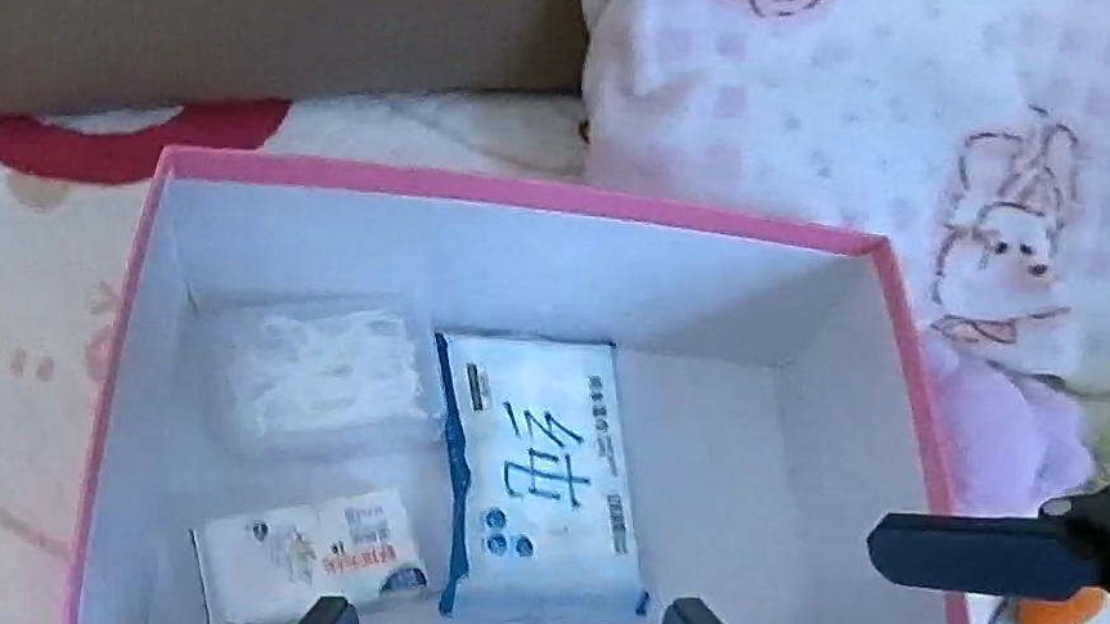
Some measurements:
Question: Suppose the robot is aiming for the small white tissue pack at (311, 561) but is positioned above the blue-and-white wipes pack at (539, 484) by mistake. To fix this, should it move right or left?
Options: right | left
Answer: left

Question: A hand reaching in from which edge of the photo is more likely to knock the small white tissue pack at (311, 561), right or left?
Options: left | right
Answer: left

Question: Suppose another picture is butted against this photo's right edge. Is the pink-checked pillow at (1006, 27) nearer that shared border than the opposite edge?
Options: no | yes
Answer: yes

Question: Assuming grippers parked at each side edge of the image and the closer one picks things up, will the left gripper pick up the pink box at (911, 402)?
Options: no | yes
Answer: no

